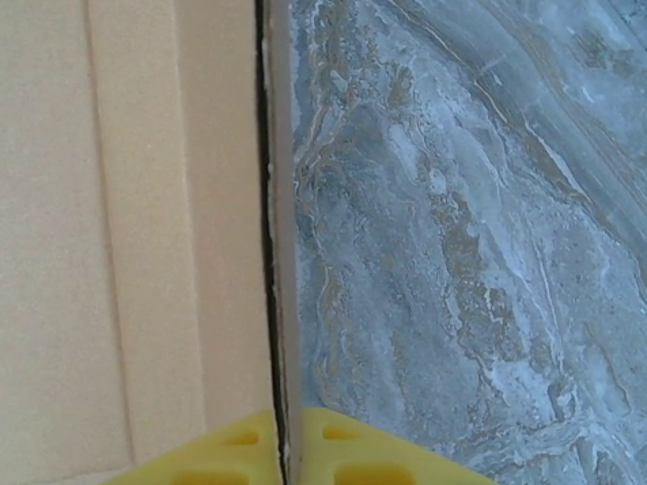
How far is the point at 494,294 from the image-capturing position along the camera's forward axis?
1.189ft

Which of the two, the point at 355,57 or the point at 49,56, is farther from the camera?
the point at 355,57

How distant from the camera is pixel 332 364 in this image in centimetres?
33.3

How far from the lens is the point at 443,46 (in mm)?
373

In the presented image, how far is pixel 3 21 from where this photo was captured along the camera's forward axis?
0.243m

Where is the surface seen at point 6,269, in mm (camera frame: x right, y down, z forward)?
(-163, 14, 260)

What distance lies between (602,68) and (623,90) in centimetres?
2.2

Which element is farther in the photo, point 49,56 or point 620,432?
point 620,432

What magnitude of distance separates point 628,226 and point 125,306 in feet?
1.130

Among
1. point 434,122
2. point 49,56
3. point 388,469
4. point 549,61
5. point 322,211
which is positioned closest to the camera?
point 388,469

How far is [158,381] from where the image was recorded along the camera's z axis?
10.68 inches

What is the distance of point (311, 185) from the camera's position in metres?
0.341

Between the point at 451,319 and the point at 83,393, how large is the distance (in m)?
0.227

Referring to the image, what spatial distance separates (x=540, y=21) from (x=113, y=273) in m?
0.343

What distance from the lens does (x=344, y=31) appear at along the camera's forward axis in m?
0.357

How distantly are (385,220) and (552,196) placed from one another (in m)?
0.124

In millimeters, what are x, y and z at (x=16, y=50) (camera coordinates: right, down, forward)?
(-150, -94, 246)

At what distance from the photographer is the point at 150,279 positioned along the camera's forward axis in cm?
26.5

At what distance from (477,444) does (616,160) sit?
224 millimetres

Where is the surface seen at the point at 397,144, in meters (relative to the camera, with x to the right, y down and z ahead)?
(0.049, -0.065, 0.358)

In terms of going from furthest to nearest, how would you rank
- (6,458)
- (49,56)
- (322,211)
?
(322,211)
(6,458)
(49,56)

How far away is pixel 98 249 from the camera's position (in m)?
0.263

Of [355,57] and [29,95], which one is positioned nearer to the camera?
[29,95]
